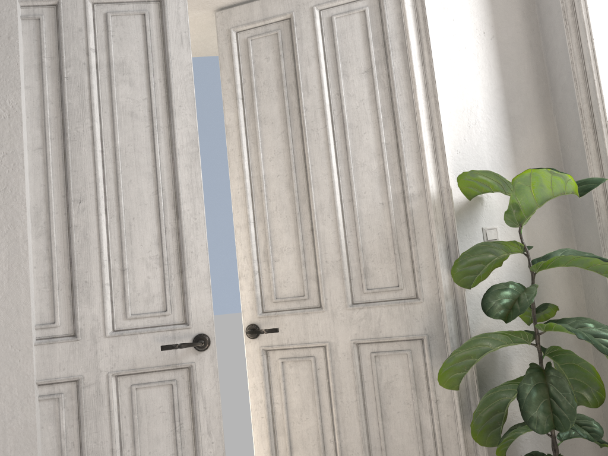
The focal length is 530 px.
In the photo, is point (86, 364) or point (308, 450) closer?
point (86, 364)

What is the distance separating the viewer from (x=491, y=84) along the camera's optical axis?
105 inches

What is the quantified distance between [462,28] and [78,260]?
2.20 m

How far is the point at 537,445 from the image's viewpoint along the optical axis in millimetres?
2470

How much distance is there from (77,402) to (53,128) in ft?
4.13

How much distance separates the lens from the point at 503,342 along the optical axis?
7.19ft

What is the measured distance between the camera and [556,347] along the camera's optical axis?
215 centimetres

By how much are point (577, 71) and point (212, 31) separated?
2.08 m

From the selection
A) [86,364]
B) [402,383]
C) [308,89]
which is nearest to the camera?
[86,364]

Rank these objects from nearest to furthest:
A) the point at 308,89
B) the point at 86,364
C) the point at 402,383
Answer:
1. the point at 86,364
2. the point at 402,383
3. the point at 308,89

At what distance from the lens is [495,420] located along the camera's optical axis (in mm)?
2304

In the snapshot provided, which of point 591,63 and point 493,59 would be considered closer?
point 591,63

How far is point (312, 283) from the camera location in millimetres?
2737

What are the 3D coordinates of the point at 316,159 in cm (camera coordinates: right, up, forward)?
(6, 38, 276)

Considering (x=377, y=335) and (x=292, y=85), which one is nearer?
(x=377, y=335)

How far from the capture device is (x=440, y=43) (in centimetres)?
267

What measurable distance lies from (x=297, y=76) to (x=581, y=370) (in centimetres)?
196

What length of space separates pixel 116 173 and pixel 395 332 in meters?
1.54

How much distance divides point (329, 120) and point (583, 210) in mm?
1321

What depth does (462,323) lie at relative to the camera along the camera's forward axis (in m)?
2.48

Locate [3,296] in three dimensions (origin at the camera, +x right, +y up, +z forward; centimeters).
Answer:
(-133, -28, 232)

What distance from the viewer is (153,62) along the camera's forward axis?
2.56 metres

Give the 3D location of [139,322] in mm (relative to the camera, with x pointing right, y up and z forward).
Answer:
(-751, -408, 2401)
